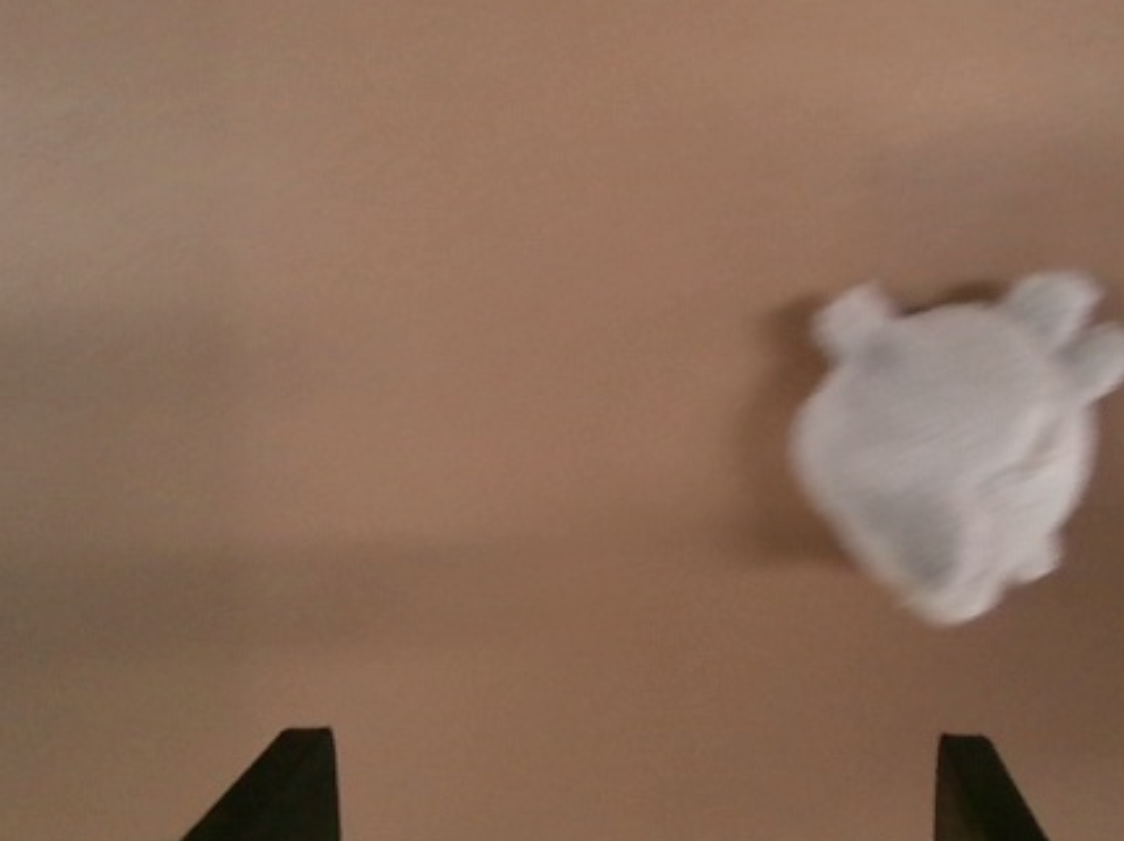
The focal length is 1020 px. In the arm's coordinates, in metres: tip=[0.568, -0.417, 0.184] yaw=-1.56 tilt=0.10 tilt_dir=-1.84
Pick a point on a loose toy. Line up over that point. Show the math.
Loose toy: pixel (949, 444)
Going straight down, the gripper lands at: (617, 525)
Error right in the image ≈ 0.097 m
Error up in the image ≈ 0.034 m
Image right, in the arm's axes = (cos(yaw), sin(yaw)) = (cos(-1.56), sin(-1.56)) = (0.011, -1.000)
Image up, in the arm's axes = (-sin(yaw), cos(yaw)) = (1.000, 0.011)
Move = error right × image right + error up × image up = 0.097 × (0.011, -1.000) + 0.034 × (1.000, 0.011) = (0.035, -0.097) m
New position = tip + move = (0.568, -0.417) + (0.035, -0.097) = (0.603, -0.514) m
Distance to move = √(0.035² + (-0.097)²) = 0.103 m
Lined up before the move (within 0.02 m)? 0.103 ≥ 0.02, so no
